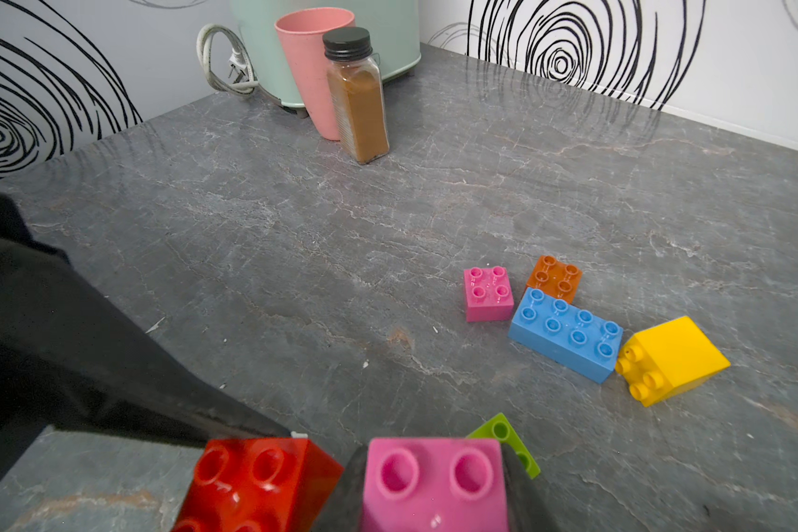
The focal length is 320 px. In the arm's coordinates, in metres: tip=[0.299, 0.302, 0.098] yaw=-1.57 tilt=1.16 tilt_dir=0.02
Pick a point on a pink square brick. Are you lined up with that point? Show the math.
Pink square brick: pixel (433, 490)
Where the gripper would land if lowered vertically: (434, 461)
Offset right in the image ≈ 0.000 m
Offset up in the image ≈ -0.010 m
Image right, in the arm's axes = (cos(yaw), sin(yaw)) = (cos(-1.57), sin(-1.57)) = (0.001, -1.000)
Image up, in the arm's axes = (-sin(yaw), cos(yaw)) = (1.000, 0.001)
Move = offset right × image right + offset up × image up = 0.000 × (0.001, -1.000) + (-0.010) × (1.000, 0.001) = (-0.010, 0.000) m
Goal = tip + move = (0.299, 0.302) + (-0.010, 0.000) = (0.289, 0.302) m
Distance to move = √((-0.010)² + 0.000²) = 0.010 m
Lined up (within 0.02 m)? 0.010 < 0.02, so yes
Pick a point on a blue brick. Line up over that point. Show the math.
Blue brick: pixel (558, 330)
Where the gripper would land if lowered vertically: (434, 461)
Offset right in the image ≈ 0.075 m
Offset up in the image ≈ 0.084 m
Image right, in the arm's axes = (cos(yaw), sin(yaw)) = (cos(-1.57), sin(-1.57)) = (0.001, -1.000)
Image up, in the arm's axes = (-sin(yaw), cos(yaw)) = (1.000, 0.001)
Move = offset right × image right + offset up × image up = 0.075 × (0.001, -1.000) + 0.084 × (1.000, 0.001) = (0.084, -0.075) m
Goal = tip + move = (0.299, 0.302) + (0.084, -0.075) = (0.383, 0.227) m
Distance to move = √(0.084² + (-0.075)²) = 0.113 m
Lined up before the move (within 0.02 m)? 0.113 ≥ 0.02, so no
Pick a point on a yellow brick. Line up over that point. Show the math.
Yellow brick: pixel (668, 357)
Where the gripper would land if lowered vertically: (434, 461)
Offset right in the image ≈ 0.128 m
Offset up in the image ≈ 0.062 m
Image right, in the arm's axes = (cos(yaw), sin(yaw)) = (cos(-1.57), sin(-1.57)) = (0.001, -1.000)
Image up, in the arm's axes = (-sin(yaw), cos(yaw)) = (1.000, 0.001)
Move = offset right × image right + offset up × image up = 0.128 × (0.001, -1.000) + 0.062 × (1.000, 0.001) = (0.062, -0.128) m
Goal = tip + move = (0.299, 0.302) + (0.062, -0.128) = (0.361, 0.174) m
Distance to move = √(0.062² + (-0.128)²) = 0.142 m
Lined up before the move (within 0.02 m)? 0.142 ≥ 0.02, so no
